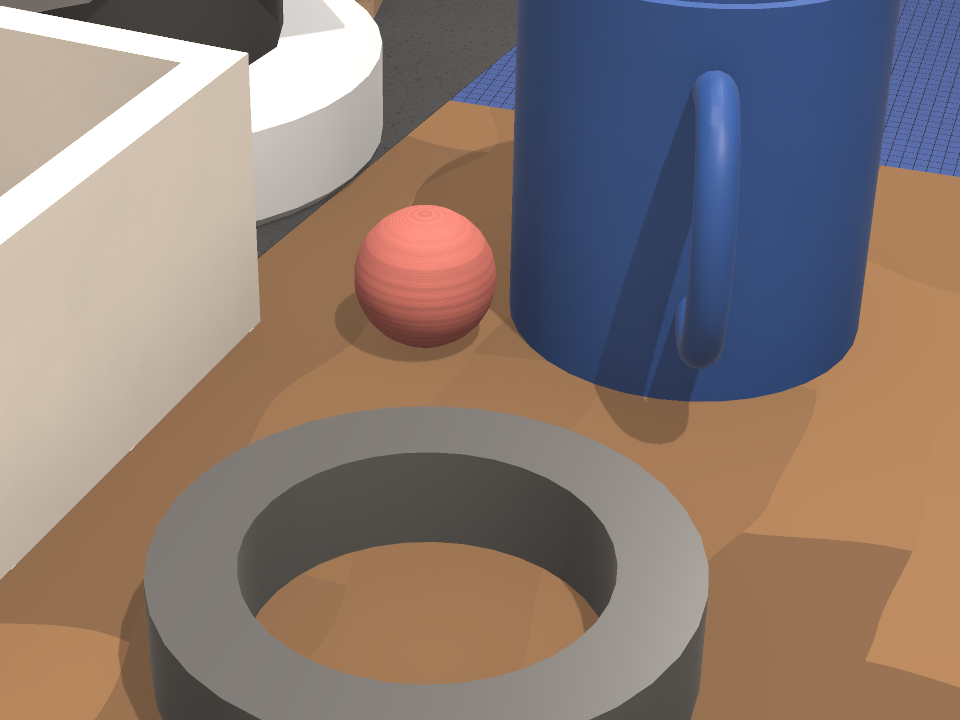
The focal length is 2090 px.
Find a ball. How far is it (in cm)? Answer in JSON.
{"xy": [425, 276], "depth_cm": 51.0}
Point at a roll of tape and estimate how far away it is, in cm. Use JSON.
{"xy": [426, 497], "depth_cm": 45.7}
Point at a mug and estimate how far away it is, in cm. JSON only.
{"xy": [635, 188], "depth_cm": 48.7}
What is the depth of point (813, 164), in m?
0.49
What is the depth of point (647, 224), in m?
0.49
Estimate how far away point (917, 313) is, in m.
0.55
